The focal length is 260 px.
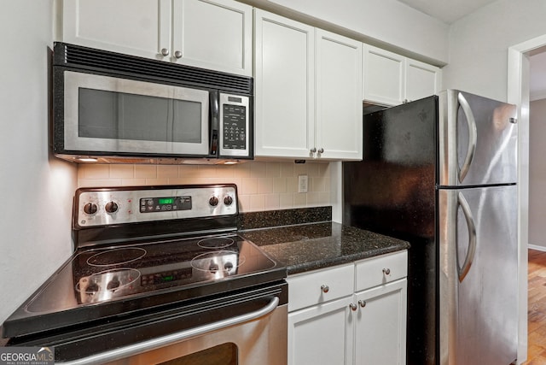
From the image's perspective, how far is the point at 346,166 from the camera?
1982 millimetres

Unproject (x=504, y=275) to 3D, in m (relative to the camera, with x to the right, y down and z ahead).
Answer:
(1.42, 0.57, 1.59)

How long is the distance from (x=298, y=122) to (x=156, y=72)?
73 centimetres

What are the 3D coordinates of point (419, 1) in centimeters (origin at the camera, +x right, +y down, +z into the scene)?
(103, -127, 182)

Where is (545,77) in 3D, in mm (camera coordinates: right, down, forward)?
(3658, -1408, 3479)

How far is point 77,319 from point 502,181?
2148mm

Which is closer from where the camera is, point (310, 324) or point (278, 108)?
point (310, 324)

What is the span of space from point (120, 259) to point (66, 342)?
0.45 meters

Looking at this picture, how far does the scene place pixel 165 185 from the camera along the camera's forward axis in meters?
1.42

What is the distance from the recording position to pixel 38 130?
866 mm

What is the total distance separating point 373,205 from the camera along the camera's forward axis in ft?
5.73

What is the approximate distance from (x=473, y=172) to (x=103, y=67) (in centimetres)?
182

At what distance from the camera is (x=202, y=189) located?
1.49 metres

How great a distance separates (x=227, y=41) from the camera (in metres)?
1.26

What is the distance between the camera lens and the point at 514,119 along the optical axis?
1.63 meters

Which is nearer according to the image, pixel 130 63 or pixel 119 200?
pixel 130 63

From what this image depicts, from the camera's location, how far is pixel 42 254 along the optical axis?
34.4 inches

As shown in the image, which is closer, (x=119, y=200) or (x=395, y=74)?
(x=119, y=200)

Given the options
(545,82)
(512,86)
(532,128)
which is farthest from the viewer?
(532,128)

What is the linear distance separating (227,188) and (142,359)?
0.93 metres

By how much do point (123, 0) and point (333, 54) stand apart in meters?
1.08

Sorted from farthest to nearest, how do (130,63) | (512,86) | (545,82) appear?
(545,82) → (512,86) → (130,63)

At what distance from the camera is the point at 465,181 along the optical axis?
1.36 m
